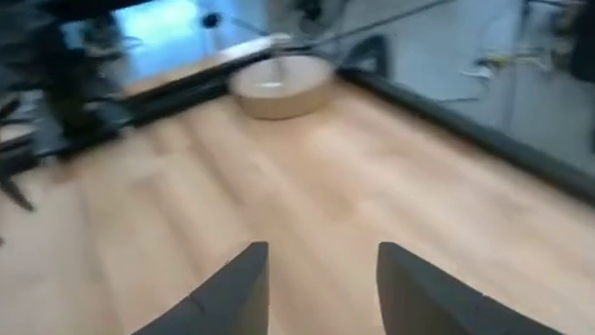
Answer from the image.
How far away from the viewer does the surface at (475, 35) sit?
The depth is 2.826 m.
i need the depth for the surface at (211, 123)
The depth is 0.575 m.
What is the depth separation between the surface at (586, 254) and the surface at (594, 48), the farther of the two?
Roughly 1.700 m farther from the camera.
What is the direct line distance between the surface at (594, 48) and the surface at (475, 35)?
roughly 0.885 m
